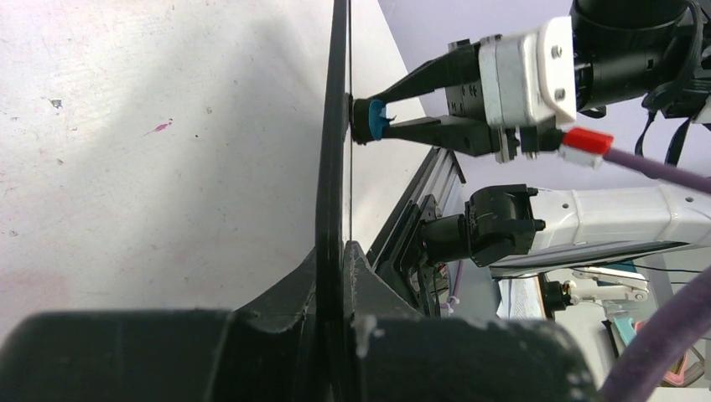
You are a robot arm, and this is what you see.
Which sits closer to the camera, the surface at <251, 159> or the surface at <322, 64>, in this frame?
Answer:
surface at <251, 159>
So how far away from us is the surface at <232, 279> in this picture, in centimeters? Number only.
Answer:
24.6
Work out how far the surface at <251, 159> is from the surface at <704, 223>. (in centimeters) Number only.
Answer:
45.8
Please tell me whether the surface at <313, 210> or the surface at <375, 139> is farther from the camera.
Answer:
surface at <313, 210>
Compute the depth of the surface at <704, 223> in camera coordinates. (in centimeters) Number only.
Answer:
37.4
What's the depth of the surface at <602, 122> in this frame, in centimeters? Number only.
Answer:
61.8
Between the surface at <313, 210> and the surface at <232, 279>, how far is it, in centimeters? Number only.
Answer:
11.0
